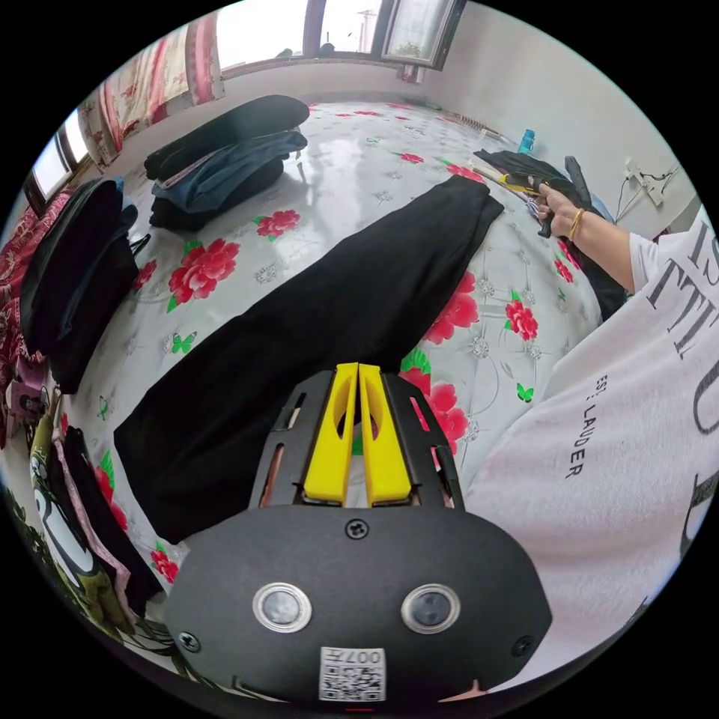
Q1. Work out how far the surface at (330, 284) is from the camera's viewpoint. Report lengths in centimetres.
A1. 26.0

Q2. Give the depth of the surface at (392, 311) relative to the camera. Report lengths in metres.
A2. 0.257

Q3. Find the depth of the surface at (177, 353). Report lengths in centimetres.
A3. 22.8

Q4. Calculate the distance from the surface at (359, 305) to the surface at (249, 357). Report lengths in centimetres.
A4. 14.5

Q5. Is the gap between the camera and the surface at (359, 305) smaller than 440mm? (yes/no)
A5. Yes

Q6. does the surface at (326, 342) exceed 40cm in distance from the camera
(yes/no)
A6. No

